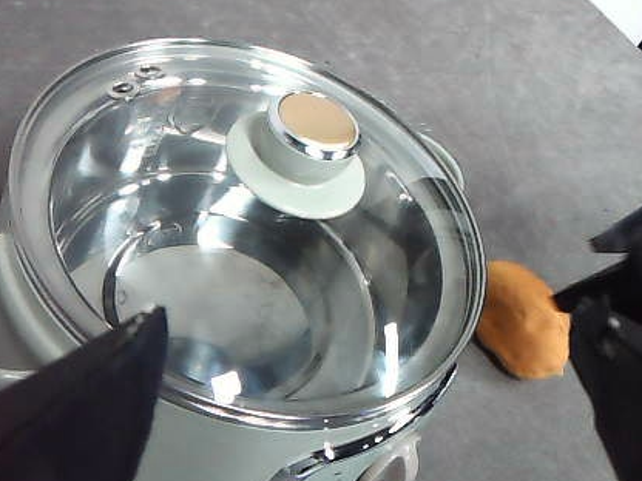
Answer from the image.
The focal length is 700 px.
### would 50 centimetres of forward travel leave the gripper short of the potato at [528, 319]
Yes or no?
no

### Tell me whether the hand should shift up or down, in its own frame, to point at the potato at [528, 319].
You'd move down.

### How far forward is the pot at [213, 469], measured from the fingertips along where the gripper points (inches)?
4.7 inches along the approach axis.

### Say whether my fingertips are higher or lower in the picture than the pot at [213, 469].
In the picture, the fingertips appear higher than the pot at [213, 469].

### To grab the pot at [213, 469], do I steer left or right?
Looks like left.

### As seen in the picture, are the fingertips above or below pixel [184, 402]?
The fingertips appear above pixel [184, 402] in the picture.

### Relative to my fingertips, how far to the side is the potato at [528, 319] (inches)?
It comes to 4.3 inches right.

